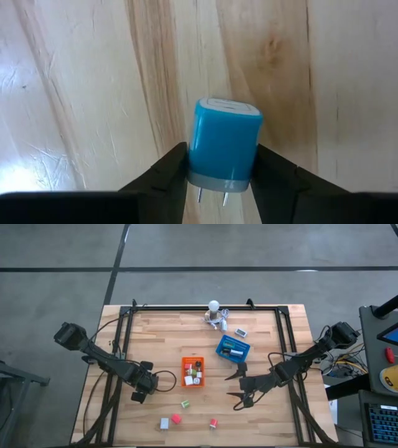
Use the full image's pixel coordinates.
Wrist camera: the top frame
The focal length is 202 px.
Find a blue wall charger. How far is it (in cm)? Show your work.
Pixel: (224, 146)
Edges: (189, 145), (254, 157)
Apparent span = √((254 − 189)² + (157 − 145)²) = 66 px
Physical span ≈ 2.6 cm
Depth = focal length × physical span / apparent span = 202 × 2.6 / 66 = 8.0 cm
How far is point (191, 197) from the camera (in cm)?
11.8
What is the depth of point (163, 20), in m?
0.095
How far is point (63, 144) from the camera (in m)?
0.117
